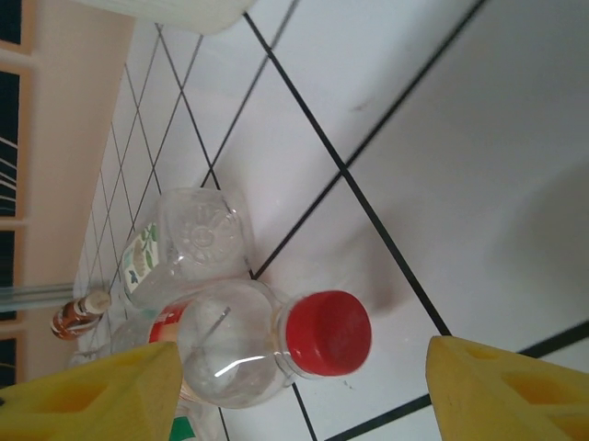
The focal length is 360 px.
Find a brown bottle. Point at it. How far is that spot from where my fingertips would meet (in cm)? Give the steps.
Where the fingertips would meet: pixel (302, 358), depth ≈ 9.3 cm
Brown bottle: pixel (80, 314), depth ≈ 54.6 cm
Forward = object depth - fingertip depth = 54.6 - 9.3 = 45.3 cm
Right of the fingertips ≈ -32.6 cm
Down from the fingertips ≈ 10.3 cm
Distance = √(forward² + right² + down²) = √(45.3² + (-32.6)² + 10.3²) = 56.8 cm
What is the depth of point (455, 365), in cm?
7.7
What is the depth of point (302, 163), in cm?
19.5
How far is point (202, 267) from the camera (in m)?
0.213
